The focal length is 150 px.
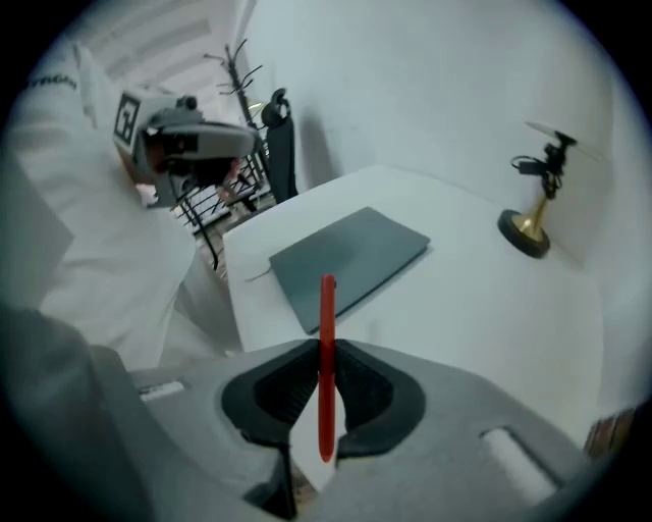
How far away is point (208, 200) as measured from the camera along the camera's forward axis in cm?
239.4

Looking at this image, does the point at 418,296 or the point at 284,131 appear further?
the point at 284,131

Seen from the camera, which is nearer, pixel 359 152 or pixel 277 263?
pixel 277 263

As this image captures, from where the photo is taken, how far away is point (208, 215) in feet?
8.185

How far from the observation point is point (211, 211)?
2482 millimetres

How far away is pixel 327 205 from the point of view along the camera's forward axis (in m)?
0.372

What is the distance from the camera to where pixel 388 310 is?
0.172m

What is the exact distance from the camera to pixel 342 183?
46.3 centimetres

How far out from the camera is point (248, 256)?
0.289 meters

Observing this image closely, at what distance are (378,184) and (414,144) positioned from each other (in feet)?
0.653

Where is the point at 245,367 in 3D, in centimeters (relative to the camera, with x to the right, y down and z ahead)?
(-3.9, 5.1, 5.9)

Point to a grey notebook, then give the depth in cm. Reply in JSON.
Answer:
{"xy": [346, 260], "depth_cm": 22.0}

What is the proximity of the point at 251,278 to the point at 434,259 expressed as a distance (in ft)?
0.971

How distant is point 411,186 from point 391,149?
217 millimetres

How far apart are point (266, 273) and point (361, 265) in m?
0.153

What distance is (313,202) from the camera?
399 mm

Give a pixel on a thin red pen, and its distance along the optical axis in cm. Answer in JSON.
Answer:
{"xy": [326, 337], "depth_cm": 10.9}

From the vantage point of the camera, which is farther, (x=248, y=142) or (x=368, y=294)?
(x=368, y=294)

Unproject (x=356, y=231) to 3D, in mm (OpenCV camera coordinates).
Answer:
(49, -49, 259)
